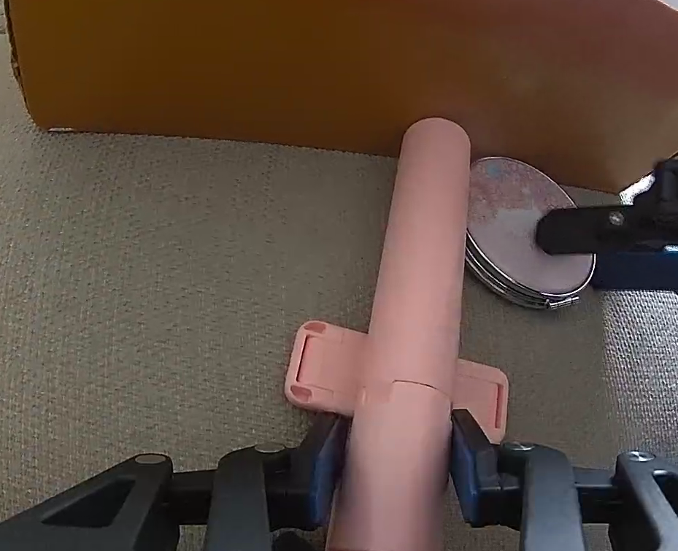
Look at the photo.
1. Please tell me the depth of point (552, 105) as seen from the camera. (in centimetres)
Somewhere near 19.8 cm.
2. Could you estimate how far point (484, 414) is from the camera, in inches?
Depth: 6.2 in.
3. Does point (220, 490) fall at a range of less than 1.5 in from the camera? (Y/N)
N.
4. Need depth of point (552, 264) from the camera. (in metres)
I'd estimate 0.203 m.
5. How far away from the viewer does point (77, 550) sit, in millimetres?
Maybe 64 mm.
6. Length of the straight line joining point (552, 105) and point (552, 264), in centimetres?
The distance is about 6.4 cm.
